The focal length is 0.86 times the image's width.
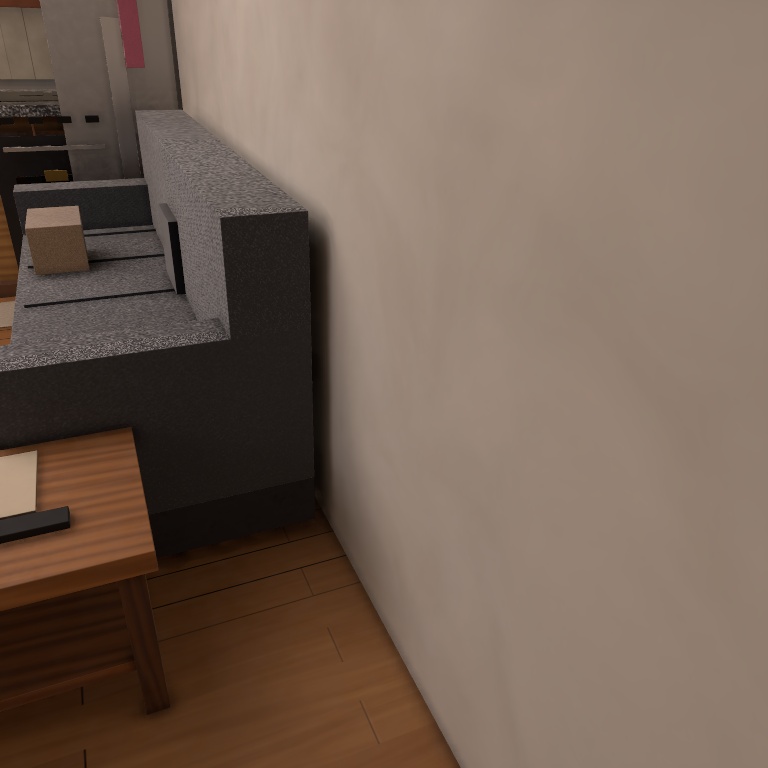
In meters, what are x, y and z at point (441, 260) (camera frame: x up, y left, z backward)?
(0.199, -0.093, -1.074)

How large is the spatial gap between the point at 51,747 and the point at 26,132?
2858 mm

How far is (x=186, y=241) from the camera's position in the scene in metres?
2.029

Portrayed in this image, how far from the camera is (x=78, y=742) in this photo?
1385 mm

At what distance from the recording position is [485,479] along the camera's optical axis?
1.061 meters

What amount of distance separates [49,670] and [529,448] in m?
1.093

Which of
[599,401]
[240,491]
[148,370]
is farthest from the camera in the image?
[240,491]

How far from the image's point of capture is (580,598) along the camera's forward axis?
0.876m

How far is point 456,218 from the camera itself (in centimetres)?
100.8

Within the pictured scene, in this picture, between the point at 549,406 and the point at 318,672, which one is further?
the point at 318,672

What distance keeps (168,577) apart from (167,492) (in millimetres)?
261

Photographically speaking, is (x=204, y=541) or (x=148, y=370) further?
(x=204, y=541)

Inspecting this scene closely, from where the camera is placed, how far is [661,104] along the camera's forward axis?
0.624m

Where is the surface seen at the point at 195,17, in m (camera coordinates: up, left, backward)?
(1.429, 0.735, -2.596)

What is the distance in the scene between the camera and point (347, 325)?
1551mm

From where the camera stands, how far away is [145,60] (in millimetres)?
3122

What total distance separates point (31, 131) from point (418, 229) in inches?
114.01

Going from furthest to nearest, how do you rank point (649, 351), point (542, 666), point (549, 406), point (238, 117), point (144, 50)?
1. point (144, 50)
2. point (238, 117)
3. point (542, 666)
4. point (549, 406)
5. point (649, 351)

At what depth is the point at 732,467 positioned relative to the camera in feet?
2.029

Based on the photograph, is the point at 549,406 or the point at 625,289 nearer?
the point at 625,289

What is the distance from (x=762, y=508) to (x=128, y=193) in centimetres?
290.3

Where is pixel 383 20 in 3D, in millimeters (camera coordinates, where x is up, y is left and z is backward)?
(612, 1, -1121)

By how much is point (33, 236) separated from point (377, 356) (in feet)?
5.199
